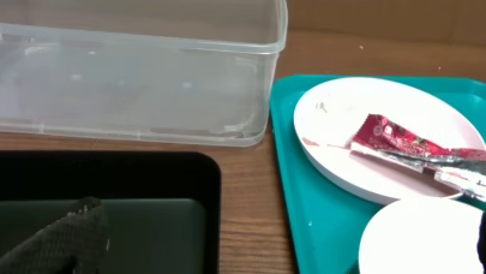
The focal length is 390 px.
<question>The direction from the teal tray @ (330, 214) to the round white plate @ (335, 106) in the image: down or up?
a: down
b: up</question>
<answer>b</answer>
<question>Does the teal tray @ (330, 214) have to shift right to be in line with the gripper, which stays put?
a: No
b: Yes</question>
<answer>a</answer>
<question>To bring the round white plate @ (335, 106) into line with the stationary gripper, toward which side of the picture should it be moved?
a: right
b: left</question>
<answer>b</answer>
